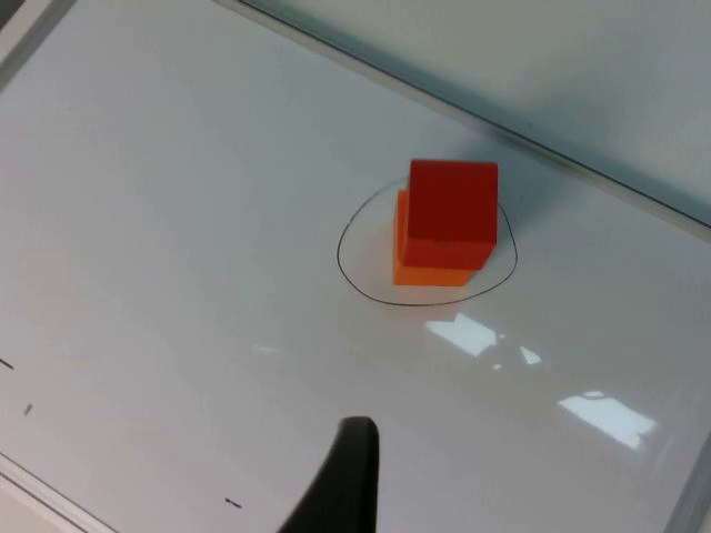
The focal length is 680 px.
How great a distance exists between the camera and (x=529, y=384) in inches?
20.30

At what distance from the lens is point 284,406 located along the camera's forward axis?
51.3 centimetres

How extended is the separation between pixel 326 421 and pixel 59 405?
20.4 cm

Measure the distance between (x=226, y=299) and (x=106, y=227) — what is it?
12.0 cm

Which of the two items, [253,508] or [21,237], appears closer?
[253,508]

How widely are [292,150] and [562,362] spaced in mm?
289

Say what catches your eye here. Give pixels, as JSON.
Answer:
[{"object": "orange cube", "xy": [428, 273]}, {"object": "red cube", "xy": [451, 212]}]

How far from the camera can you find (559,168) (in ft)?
2.025

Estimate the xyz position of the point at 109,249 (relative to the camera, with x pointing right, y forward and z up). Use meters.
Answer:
(-0.207, 0.568, 0.024)

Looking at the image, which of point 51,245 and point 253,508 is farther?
point 51,245

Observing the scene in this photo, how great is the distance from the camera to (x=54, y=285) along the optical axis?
558 mm

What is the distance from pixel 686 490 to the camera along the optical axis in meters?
0.466

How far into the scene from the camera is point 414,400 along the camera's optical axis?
1.679 feet

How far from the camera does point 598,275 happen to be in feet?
1.868

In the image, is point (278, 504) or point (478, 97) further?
point (478, 97)

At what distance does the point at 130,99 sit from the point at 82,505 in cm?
35.1

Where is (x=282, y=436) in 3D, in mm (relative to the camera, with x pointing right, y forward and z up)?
(-56, 499, -116)

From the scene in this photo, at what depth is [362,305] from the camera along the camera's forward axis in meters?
0.558
